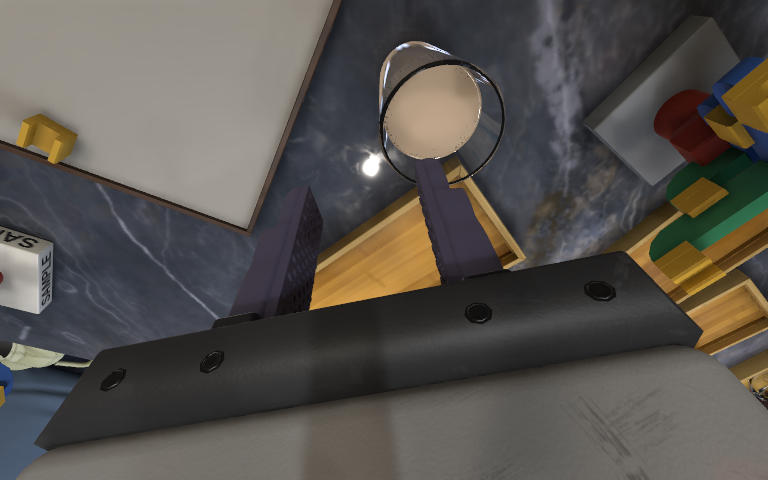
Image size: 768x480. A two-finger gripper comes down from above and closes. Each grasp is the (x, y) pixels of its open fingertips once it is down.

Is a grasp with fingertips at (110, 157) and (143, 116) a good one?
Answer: No

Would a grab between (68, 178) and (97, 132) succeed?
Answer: No

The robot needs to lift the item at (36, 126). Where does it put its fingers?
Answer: [[18, 118], [85, 154]]

